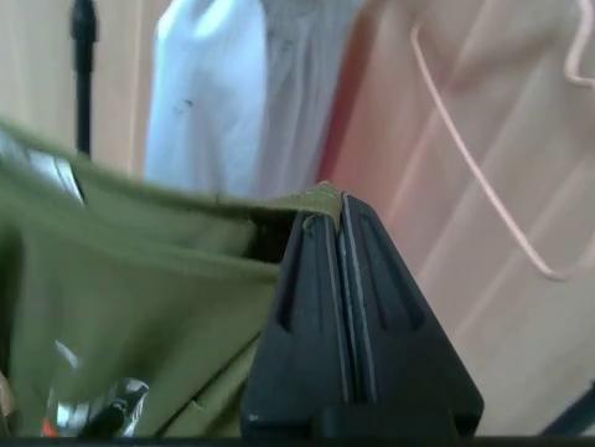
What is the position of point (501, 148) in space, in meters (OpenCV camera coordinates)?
(0.249, -0.092, 0.483)

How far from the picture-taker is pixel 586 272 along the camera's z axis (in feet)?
1.64

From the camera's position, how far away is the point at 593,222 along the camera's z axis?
0.47m

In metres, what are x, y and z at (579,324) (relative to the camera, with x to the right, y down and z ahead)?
(0.385, 0.138, 0.535)

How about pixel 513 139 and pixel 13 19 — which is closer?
pixel 513 139

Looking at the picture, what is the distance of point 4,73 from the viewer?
2.611ft

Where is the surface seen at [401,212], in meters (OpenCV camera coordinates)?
(0.150, -0.016, 0.580)

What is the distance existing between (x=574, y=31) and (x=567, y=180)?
163 millimetres

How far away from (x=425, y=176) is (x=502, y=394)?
393 millimetres

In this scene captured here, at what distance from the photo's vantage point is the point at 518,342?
58.9 cm

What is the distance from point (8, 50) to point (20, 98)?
9.3 centimetres

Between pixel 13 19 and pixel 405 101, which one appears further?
pixel 13 19

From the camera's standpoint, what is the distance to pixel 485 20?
16.88 inches

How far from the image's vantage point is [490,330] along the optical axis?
603mm

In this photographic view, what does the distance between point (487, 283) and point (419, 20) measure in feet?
1.20

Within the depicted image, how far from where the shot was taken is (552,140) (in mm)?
454

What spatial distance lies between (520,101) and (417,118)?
11.7 cm

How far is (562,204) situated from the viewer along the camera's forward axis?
1.571 feet

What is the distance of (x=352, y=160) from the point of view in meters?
0.57

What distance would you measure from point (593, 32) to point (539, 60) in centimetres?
5.0

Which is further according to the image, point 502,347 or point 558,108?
point 502,347
